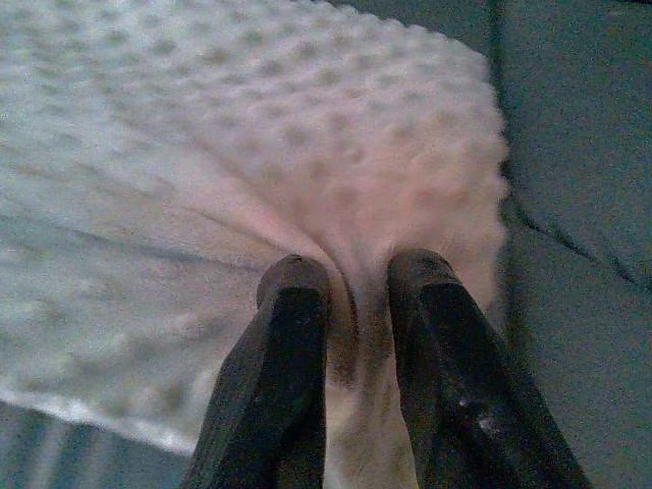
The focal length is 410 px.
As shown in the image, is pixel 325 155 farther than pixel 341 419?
Yes

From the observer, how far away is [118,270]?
0.353 ft

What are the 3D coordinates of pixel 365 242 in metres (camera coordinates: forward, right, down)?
(0.102, 0.009, 0.001)

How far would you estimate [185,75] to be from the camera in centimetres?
15.7

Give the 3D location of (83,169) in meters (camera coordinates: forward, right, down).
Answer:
(0.119, -0.071, -0.020)

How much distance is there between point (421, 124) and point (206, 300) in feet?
0.293

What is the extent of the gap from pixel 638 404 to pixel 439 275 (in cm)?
16.8

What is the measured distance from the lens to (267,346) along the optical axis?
0.064 metres

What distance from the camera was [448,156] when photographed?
0.424 feet

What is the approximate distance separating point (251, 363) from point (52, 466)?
0.116 m

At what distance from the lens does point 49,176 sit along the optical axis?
4.67 inches

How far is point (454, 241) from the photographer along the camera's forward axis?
114 millimetres

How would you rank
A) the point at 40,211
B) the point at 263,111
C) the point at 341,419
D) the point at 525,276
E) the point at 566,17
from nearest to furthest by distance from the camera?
1. the point at 341,419
2. the point at 40,211
3. the point at 263,111
4. the point at 525,276
5. the point at 566,17

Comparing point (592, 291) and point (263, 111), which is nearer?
point (263, 111)

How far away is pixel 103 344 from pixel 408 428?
0.074 meters

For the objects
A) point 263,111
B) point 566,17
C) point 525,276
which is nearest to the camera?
point 263,111

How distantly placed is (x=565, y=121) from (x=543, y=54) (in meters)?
0.069

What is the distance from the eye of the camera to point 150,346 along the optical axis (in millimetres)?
99

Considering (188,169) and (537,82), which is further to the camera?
(537,82)

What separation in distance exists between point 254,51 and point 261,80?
18mm

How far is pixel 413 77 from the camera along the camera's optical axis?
0.160 m

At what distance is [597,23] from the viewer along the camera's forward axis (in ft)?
1.034

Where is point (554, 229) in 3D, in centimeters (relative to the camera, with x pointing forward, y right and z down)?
(21.7, 12.1, -0.5)
